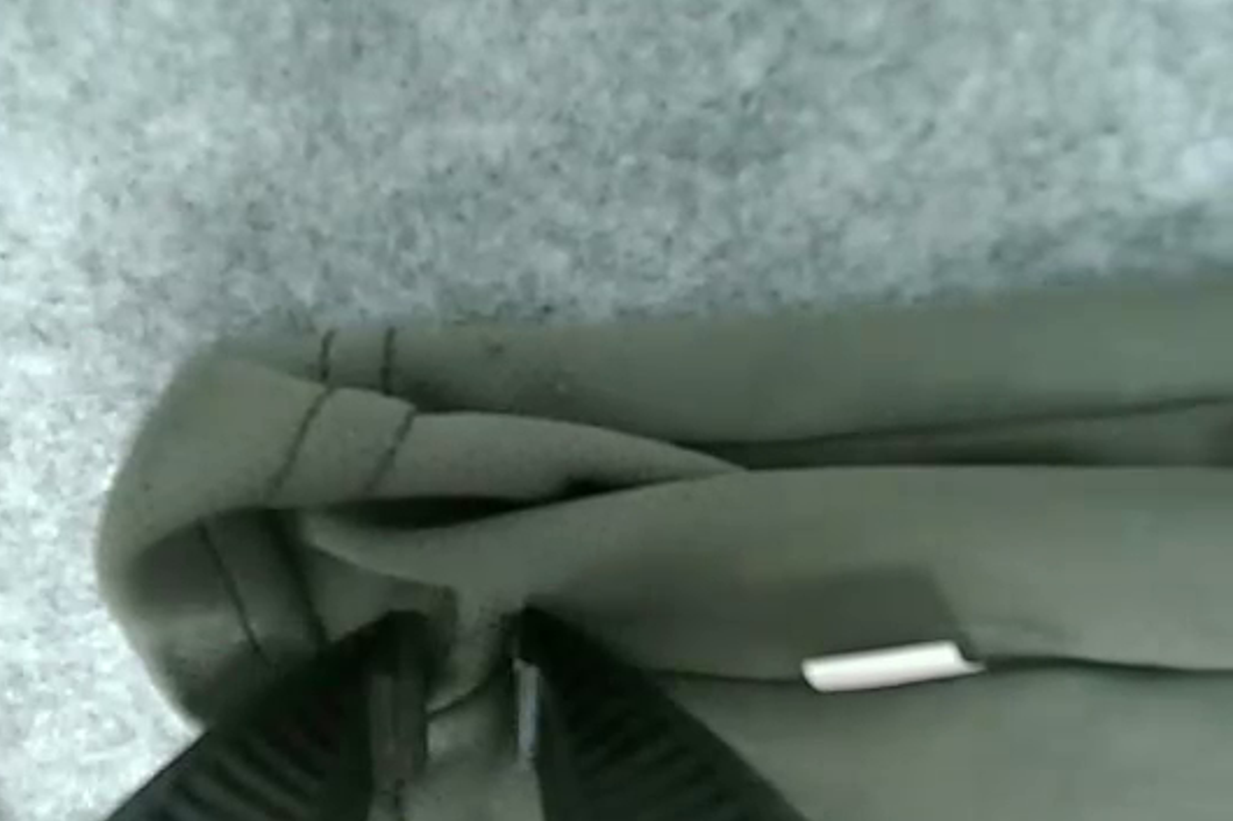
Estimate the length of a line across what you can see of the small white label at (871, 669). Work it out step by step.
Actual size ≈ 1.8 cm
Opposite edges: (805, 679), (963, 656)
Apparent size = √((963 − 805)² + (679 − 656)²) = 160 px
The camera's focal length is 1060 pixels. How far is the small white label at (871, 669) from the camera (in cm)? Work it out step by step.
Depth = focal length × actual size ÷ apparent size = 1060 × 1.8 ÷ 160 = 11.9 cm
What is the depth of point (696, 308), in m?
0.122
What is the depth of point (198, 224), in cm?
11.9
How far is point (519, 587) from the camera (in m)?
0.123
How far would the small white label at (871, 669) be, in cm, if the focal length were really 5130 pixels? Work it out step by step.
Depth = focal length × actual size ÷ apparent size = 5130 × 1.8 ÷ 160 = 57.7 cm
